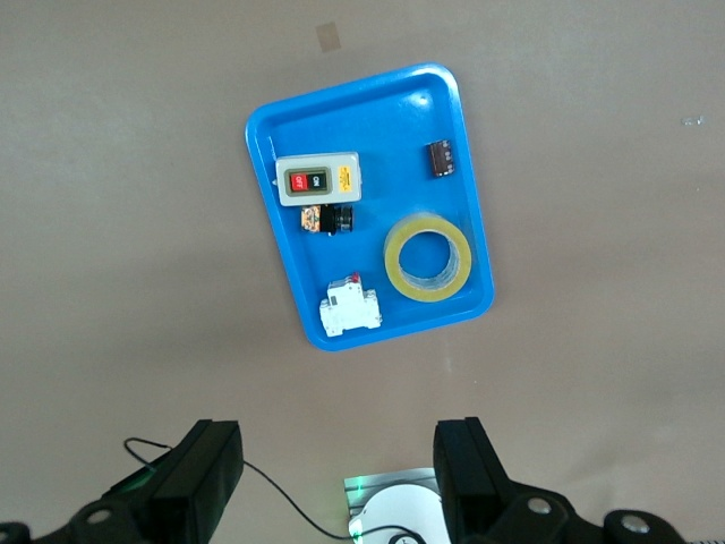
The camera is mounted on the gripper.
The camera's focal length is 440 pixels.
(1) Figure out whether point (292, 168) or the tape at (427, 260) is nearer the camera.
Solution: point (292, 168)
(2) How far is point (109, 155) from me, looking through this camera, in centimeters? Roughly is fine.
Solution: 56 centimeters
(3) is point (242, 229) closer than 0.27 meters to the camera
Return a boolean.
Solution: false
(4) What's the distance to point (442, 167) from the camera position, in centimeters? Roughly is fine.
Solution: 55 centimeters
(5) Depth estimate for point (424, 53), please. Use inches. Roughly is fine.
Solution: 21 inches
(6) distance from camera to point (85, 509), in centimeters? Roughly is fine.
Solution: 12 centimeters
